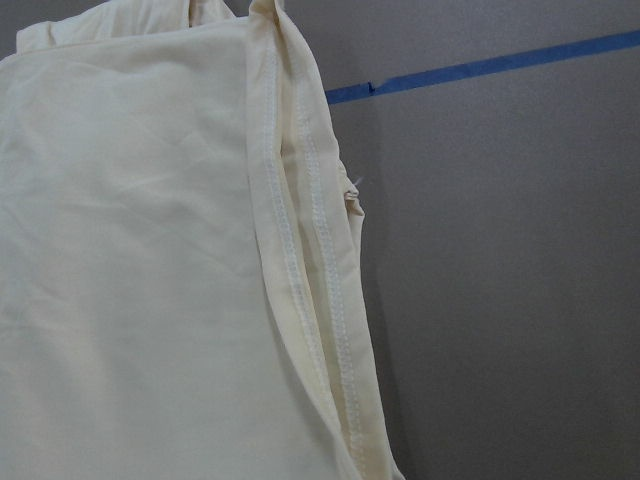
Input: Is distance camera to the point at (47, 359) smaller than 21 in? (yes/no)
Output: yes
Input: From the camera's point of view, is the point at (544, 460) or the point at (79, 99) farther away?
Output: Of the point at (79, 99) and the point at (544, 460), the more remote from the camera is the point at (79, 99).
Input: the depth at the point at (459, 267)?
Output: As far as I can tell, the point at (459, 267) is 9.7 in from the camera.
Input: Depth order question: does the point at (218, 170) come after the point at (594, 261) going away from the camera? (yes/no)
Output: yes
Input: If I'm looking through this camera, how far away is the point at (600, 117)?
Output: The depth of the point at (600, 117) is 9.9 in.
Input: Based on this photo, what's the distance between the point at (544, 460) and the point at (47, 359)?
Output: The distance of the point at (544, 460) from the point at (47, 359) is about 10.6 in.
